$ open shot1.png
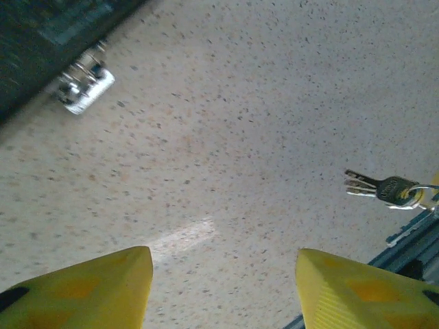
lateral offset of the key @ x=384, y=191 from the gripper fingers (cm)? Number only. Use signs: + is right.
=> 7.4
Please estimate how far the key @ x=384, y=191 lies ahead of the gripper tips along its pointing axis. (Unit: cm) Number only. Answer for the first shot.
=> 3.7
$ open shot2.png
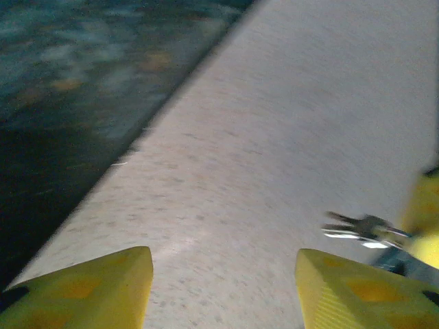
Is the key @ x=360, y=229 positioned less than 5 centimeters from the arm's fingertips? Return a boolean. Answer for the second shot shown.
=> false
